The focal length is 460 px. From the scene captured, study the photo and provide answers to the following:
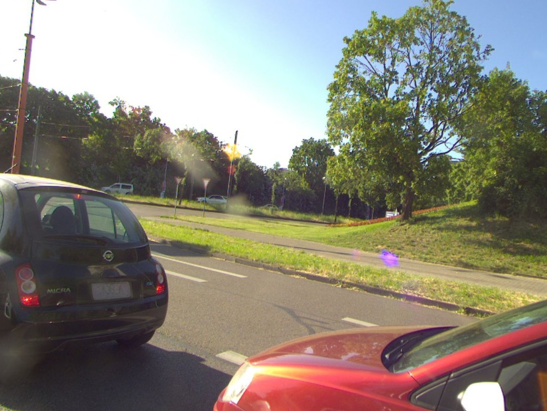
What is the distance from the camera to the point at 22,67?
98.5ft

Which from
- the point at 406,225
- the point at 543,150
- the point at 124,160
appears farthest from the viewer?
the point at 124,160

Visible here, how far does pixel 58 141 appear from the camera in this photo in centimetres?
6514

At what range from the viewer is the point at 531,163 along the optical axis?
66.1 feet

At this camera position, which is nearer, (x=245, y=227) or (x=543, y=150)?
(x=543, y=150)

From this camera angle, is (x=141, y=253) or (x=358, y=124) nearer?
(x=141, y=253)

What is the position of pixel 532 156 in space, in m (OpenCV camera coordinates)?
(11.54, -2.08, 20.13)

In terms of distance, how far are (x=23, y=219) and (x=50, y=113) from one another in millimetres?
68763

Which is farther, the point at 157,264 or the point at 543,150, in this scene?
the point at 543,150

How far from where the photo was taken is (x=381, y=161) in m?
21.8

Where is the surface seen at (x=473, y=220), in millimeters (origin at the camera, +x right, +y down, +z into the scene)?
(9427, 702, 21371)

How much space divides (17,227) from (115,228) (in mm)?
794

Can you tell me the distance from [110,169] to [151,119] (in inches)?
466

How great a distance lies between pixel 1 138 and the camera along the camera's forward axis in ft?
209

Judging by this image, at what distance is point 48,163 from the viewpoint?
70803mm

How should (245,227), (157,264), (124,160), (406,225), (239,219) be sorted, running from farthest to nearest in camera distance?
(124,160) → (239,219) → (245,227) → (406,225) → (157,264)

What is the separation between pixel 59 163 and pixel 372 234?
196 feet

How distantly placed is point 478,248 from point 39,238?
17800mm

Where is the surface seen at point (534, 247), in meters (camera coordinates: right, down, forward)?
(9.96, 1.55, 17.17)

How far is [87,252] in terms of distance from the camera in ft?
12.3

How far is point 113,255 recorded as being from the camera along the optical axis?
3.96 meters

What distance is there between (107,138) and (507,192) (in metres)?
65.3

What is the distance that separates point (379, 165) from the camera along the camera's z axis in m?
20.0
